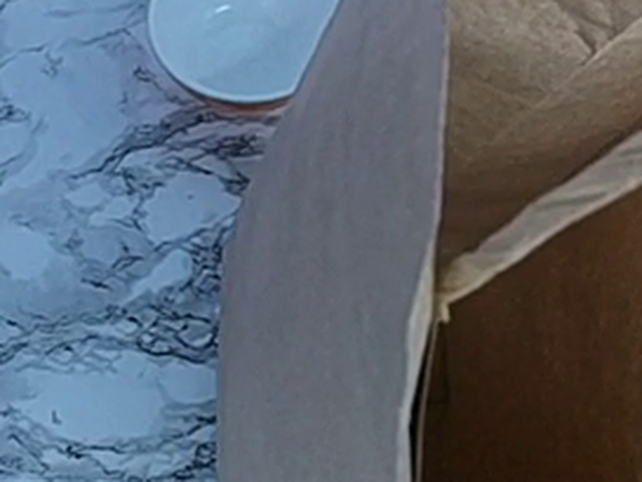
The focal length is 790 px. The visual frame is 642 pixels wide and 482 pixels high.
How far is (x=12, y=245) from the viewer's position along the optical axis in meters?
0.441

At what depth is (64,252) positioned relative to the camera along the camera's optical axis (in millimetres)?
443

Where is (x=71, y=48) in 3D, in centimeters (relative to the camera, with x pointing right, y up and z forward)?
(-16.4, 12.3, 49.1)

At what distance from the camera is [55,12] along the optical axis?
50.0 centimetres

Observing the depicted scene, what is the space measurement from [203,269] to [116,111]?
11.6cm

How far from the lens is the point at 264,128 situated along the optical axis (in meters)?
0.480

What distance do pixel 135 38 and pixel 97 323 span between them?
18.8 cm

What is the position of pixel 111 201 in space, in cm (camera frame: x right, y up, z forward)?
(-12.3, 2.2, 45.6)

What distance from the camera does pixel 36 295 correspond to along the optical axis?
432 millimetres

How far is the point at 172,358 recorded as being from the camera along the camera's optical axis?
0.427 m

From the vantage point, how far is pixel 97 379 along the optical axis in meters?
0.419

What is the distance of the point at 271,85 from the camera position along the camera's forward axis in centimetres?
46.8

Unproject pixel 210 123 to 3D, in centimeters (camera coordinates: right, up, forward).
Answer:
(-6.8, 7.1, 47.9)

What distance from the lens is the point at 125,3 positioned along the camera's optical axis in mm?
507
